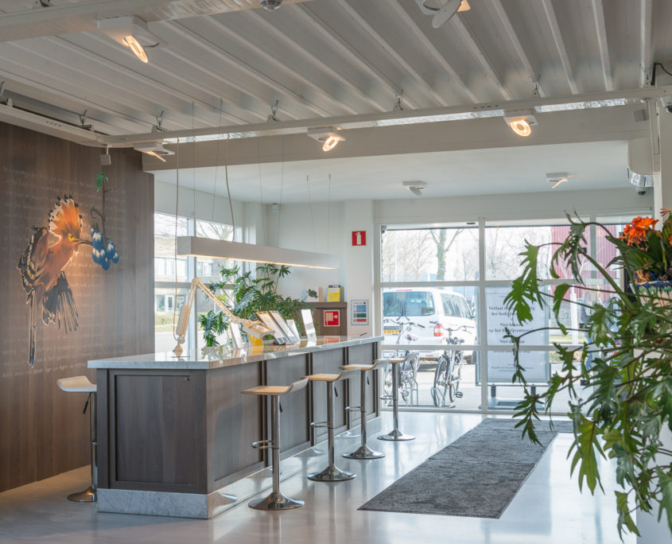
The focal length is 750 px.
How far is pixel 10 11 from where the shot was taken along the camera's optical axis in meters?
4.16

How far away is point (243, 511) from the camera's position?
5.19m

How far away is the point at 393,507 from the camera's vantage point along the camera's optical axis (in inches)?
204

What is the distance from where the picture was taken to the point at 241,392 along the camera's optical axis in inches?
211

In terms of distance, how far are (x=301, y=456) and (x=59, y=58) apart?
12.2 feet

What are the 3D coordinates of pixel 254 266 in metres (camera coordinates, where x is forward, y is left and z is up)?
(10.55, 1.15, 0.08)

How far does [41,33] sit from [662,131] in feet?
14.2

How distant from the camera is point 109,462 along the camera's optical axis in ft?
17.2

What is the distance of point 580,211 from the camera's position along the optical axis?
956cm

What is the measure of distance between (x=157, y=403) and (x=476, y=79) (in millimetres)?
3328

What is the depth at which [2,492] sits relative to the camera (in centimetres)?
580

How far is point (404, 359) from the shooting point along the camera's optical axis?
781cm

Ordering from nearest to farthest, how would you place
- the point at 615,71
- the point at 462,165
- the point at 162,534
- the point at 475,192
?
1. the point at 162,534
2. the point at 615,71
3. the point at 462,165
4. the point at 475,192

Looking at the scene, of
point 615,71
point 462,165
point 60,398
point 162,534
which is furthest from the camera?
point 462,165

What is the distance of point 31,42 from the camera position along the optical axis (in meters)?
4.63

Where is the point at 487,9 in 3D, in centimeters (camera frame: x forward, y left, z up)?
(435, -88, 153)

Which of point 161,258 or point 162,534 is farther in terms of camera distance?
point 161,258

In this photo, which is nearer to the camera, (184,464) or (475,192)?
(184,464)

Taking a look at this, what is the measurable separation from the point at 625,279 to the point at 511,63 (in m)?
3.71

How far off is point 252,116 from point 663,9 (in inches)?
133

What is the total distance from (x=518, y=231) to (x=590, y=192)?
3.37ft

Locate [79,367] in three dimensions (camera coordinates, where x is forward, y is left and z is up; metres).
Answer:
(6.75, 2.31, -0.86)

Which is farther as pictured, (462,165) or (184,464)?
(462,165)
